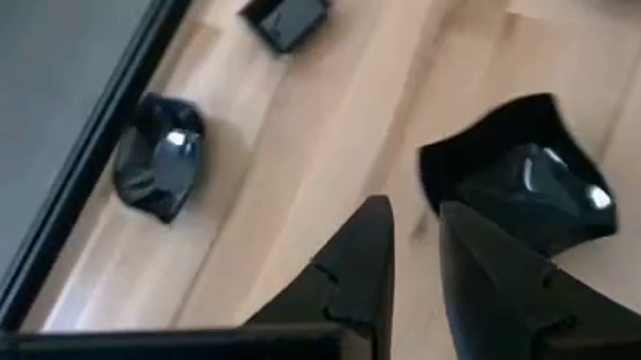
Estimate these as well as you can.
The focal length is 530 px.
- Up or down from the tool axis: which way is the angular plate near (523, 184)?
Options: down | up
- down
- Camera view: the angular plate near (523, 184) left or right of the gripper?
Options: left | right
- right
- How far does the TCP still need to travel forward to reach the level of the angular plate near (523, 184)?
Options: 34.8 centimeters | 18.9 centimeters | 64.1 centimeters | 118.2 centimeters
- 18.9 centimeters
